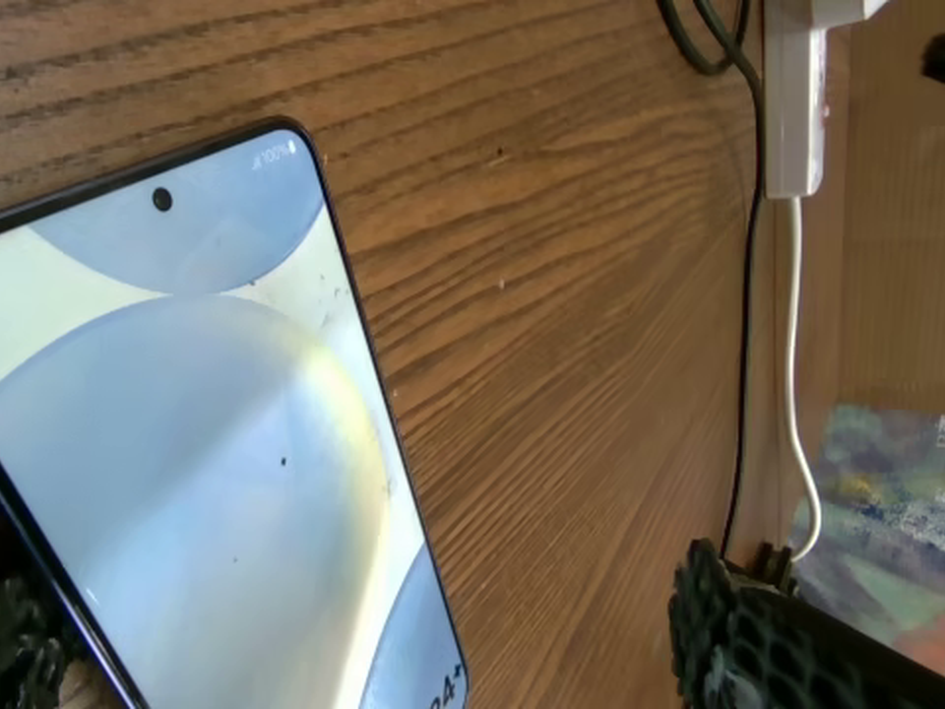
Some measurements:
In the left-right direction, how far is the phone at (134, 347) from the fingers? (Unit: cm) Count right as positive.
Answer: -3.7
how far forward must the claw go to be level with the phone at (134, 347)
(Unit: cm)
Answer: 1.9
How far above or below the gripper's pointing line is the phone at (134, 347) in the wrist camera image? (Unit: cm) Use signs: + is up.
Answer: 3.0
